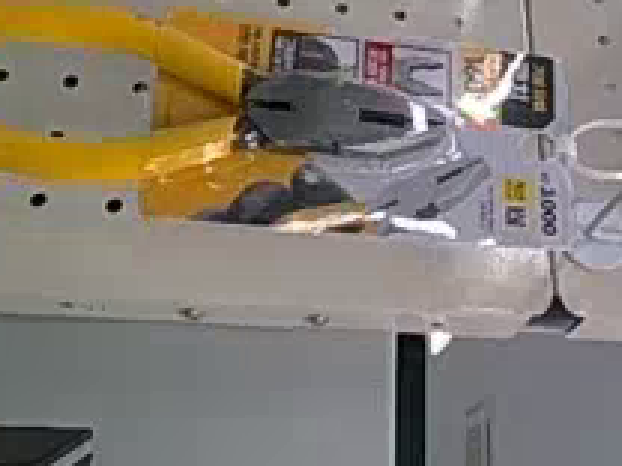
**Now find how far pixel (614, 79) is from the yellow pliers at pixel (37, 156).**
27 centimeters

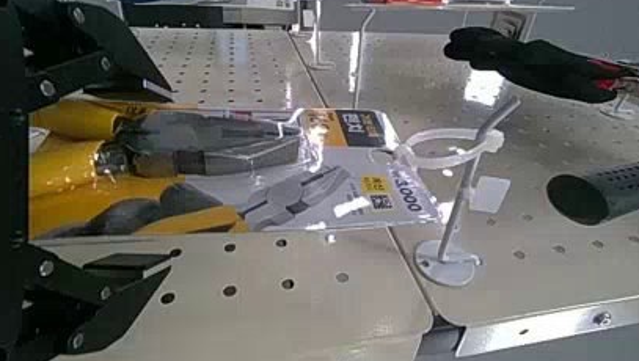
**Now find how far the yellow pliers at pixel (69, 170) is from the white hook at pixel (448, 146).**
28 centimeters

